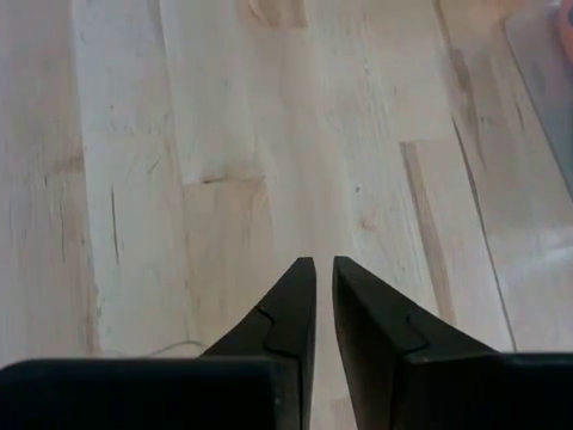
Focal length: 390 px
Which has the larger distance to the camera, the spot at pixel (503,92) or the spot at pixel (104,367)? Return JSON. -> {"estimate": "spot at pixel (503,92)"}
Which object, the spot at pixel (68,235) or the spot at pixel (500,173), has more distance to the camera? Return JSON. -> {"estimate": "spot at pixel (500,173)"}
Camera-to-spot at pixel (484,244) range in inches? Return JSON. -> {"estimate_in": 9.3}
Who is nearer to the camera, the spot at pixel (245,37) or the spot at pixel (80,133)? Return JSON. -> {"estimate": "spot at pixel (80,133)"}
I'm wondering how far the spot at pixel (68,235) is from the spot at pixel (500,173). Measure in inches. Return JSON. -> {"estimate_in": 10.1}
